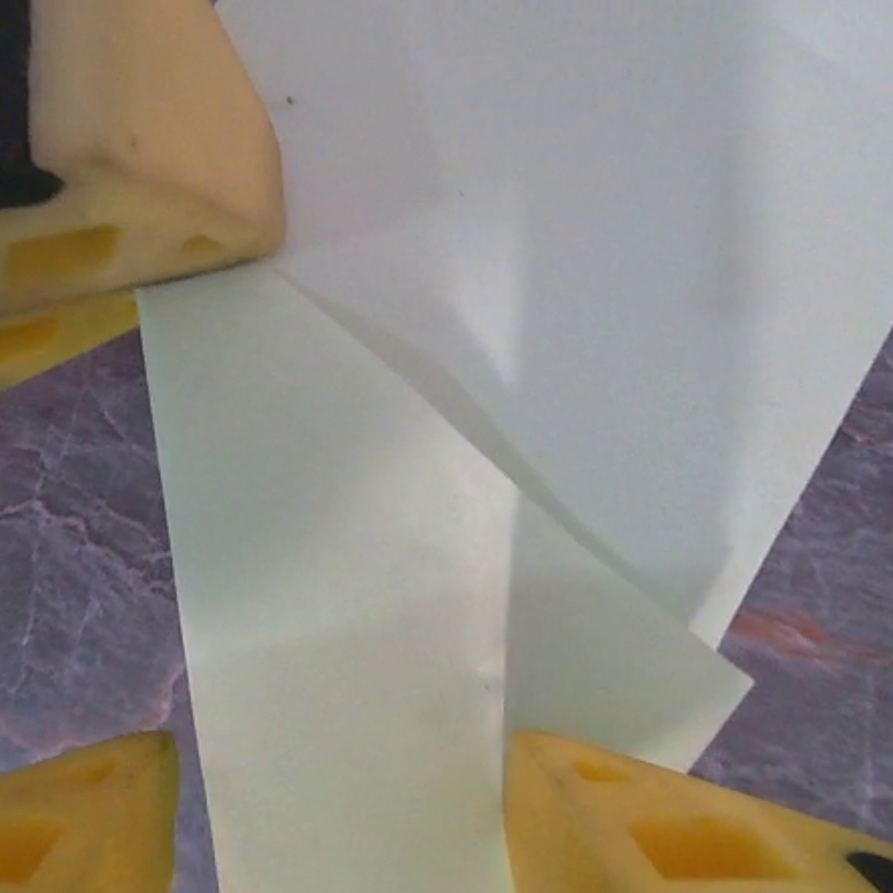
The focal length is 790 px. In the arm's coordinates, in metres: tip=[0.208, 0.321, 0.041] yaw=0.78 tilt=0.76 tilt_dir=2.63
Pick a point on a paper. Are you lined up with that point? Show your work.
Paper: pixel (354, 813)
Where the gripper would land, going straight down: (366, 762)
Offset right in the image ≈ -0.003 m
Offset up in the image ≈ -0.007 m
Image right, in the arm's axes = (cos(yaw), sin(yaw)) = (cos(0.78), sin(0.78)) = (0.711, 0.703)
Image up, in the arm's axes = (-sin(yaw), cos(yaw)) = (-0.703, 0.711)
Move = offset right · image right + offset up · image up = -0.003 · (0.711, 0.703) + (-0.007) · (-0.703, 0.711) = (0.003, -0.007) m
Target = tip + move = (0.208, 0.321) + (0.003, -0.007) = (0.211, 0.314) m
Length of the move = √(0.003² + (-0.007)²) = 0.008 m
Lined up (within 0.02 m)? 0.008 < 0.02, so yes
